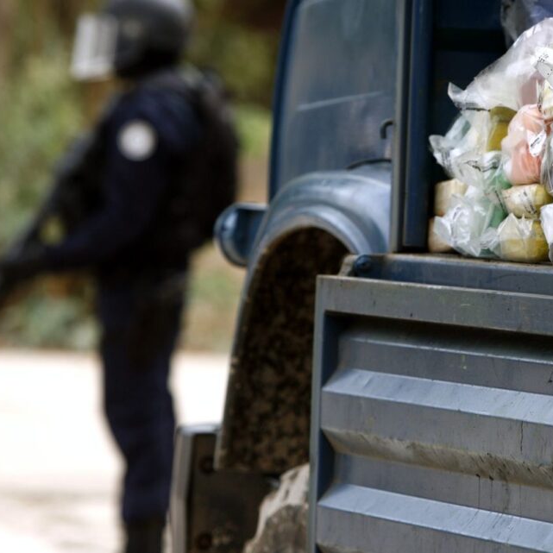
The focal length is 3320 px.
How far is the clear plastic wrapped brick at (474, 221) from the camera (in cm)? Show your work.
Endpoints: (469, 186), (469, 256)
True span ≈ 13.1 cm
Span in the image = 256 - 186 = 70 px
Distance from the camera = focal length * true span / span in the image = 3320 * 13.1 / 70 = 621.3 cm
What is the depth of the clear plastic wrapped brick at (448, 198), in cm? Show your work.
Endpoints: (463, 183), (434, 214)
True span ≈ 8.3 cm
Span in the image = sqrt((463 - 434)^2 + (214 - 183)^2) = 42 px
Distance from the camera = focal length * true span / span in the image = 3320 * 8.3 / 42 = 656.1 cm
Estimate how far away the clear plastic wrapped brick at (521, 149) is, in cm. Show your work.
Endpoints: (525, 105), (524, 185)
True span ≈ 14.4 cm
Span in the image = sqrt((525 - 524)^2 + (185 - 105)^2) = 80 px
Distance from the camera = focal length * true span / span in the image = 3320 * 14.4 / 80 = 597.6 cm
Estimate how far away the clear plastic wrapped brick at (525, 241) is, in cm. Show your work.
Endpoints: (495, 247), (548, 247)
True span ≈ 9.5 cm
Span in the image = 548 - 495 = 53 px
Distance from the camera = focal length * true span / span in the image = 3320 * 9.5 / 53 = 595.1 cm
